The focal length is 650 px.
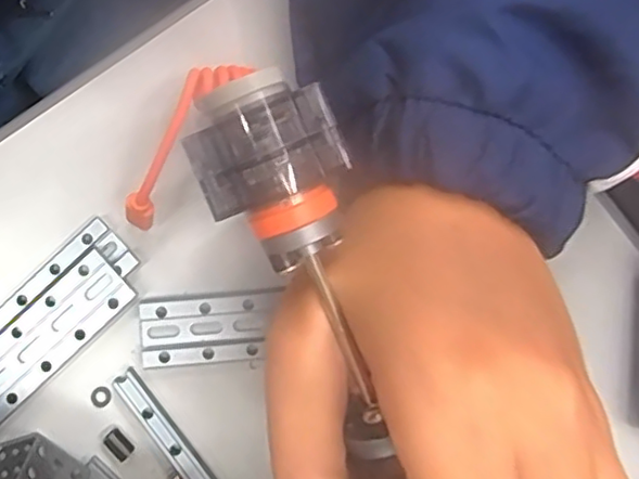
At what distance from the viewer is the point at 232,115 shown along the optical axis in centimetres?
16.3

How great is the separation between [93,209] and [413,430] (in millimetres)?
147

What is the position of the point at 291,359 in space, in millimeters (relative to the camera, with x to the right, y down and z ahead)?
(-9, 30, 178)

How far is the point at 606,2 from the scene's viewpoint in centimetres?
19.5

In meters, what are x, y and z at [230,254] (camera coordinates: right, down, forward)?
(-0.035, 0.005, 0.250)

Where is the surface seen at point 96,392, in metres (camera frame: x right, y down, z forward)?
(-0.083, 0.056, 0.242)

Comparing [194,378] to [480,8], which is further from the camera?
[194,378]

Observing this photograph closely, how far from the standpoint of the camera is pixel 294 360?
0.582 feet

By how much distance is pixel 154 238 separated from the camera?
9.68 inches

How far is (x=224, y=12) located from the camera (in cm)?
24.6

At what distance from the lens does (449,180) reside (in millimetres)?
190

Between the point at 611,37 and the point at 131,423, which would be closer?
the point at 611,37

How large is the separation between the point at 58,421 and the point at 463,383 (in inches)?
6.22

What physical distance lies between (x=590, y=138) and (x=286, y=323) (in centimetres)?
10.9

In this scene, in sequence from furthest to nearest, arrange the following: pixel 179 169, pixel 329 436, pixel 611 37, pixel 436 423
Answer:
pixel 179 169 → pixel 611 37 → pixel 329 436 → pixel 436 423

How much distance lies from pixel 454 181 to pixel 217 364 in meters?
0.11

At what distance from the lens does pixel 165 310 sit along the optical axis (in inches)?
9.42

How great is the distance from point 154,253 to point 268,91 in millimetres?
107

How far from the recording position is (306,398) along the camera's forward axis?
176 mm

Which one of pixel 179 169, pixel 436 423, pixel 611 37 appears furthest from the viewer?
pixel 179 169

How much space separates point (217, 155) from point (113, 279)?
3.49 inches

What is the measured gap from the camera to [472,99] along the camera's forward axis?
0.19 meters

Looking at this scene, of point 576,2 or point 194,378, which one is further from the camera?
point 194,378
